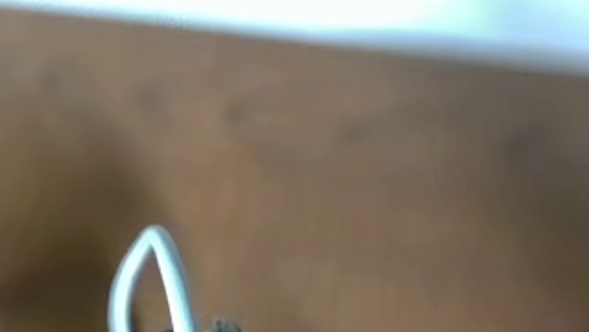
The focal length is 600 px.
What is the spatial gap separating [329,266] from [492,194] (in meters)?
0.146

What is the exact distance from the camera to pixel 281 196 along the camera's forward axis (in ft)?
1.728

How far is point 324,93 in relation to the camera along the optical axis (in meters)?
0.575

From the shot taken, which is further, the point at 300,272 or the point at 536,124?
the point at 536,124

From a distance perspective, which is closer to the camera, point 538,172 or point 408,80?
point 538,172

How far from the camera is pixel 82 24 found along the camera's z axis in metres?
0.625

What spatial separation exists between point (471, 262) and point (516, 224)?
4.9 cm

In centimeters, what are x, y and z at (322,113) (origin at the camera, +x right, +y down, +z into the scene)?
(2.3, -4.8, 56.4)

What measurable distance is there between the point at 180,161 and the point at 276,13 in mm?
167

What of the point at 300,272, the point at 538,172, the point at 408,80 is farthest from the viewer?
the point at 408,80

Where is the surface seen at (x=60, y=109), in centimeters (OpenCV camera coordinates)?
(-23.6, -5.7, 57.5)

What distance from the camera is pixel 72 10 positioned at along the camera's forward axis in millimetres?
632

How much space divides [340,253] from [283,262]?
0.154 ft

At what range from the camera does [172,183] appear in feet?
1.754

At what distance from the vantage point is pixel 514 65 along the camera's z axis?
0.581 meters

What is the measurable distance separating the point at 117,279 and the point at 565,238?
0.359 metres

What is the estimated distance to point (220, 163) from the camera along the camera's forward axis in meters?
0.543

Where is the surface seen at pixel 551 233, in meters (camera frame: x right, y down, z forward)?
(0.195, 0.053, 0.508)

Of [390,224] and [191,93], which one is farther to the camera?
[191,93]

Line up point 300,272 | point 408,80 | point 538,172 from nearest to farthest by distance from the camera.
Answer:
point 300,272 → point 538,172 → point 408,80

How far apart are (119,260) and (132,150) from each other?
0.359 feet

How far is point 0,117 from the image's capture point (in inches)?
22.58

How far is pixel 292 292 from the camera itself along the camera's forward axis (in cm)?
48.8
